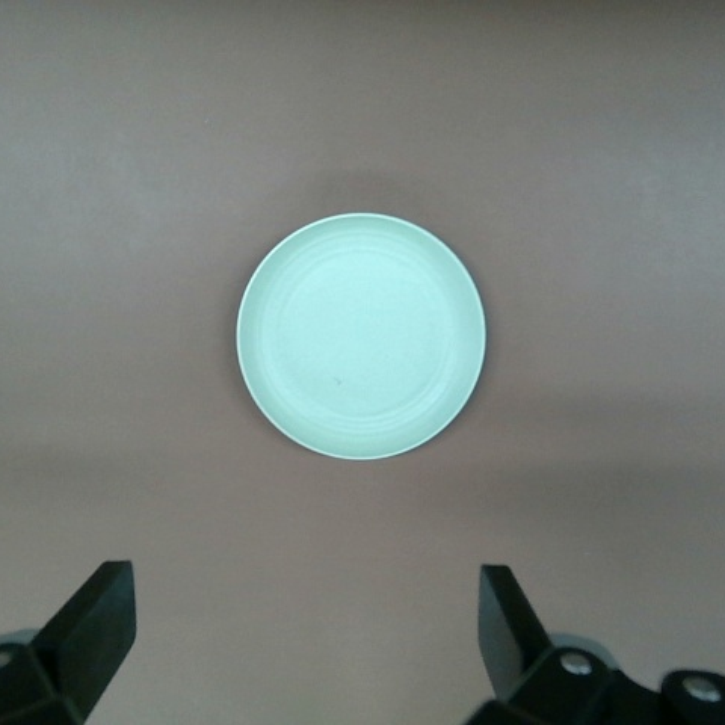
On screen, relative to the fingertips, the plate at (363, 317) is higher.
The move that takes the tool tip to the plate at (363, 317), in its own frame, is 0.026 meters right, 0.058 meters up and 0.399 meters forward.
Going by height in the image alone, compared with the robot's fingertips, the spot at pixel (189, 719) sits lower.
